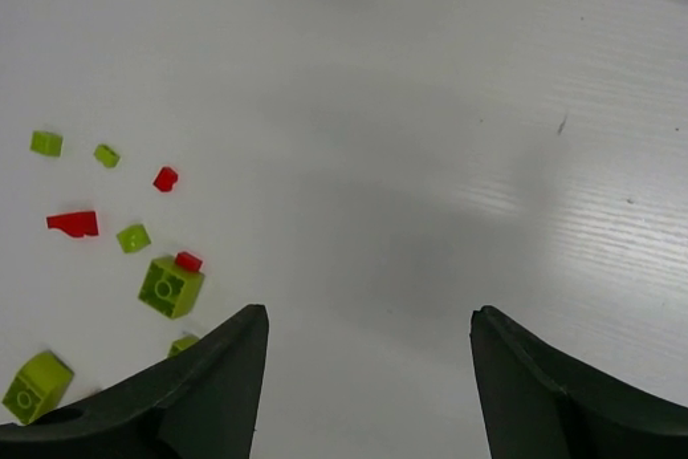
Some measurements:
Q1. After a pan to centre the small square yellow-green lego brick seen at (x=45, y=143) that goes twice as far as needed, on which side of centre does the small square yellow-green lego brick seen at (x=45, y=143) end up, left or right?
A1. right

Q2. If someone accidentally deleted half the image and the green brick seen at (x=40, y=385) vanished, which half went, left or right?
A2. left

